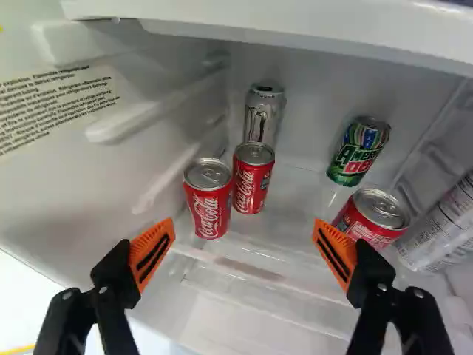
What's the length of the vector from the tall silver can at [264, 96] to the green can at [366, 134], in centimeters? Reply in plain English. The actual distance between the tall silver can at [264, 96] and the green can at [366, 134] is close to 17.4 cm.
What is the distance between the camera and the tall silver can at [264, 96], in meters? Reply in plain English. The tall silver can at [264, 96] has a depth from the camera of 0.266 m.
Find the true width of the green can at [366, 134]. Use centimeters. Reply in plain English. The span of the green can at [366, 134] from edge to edge is 6.3 cm.
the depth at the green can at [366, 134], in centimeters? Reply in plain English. Seen from the camera, the green can at [366, 134] lies at a depth of 28.0 cm.
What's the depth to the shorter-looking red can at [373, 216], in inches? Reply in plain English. From where the picture was taken, the shorter-looking red can at [373, 216] is about 6.8 in away.
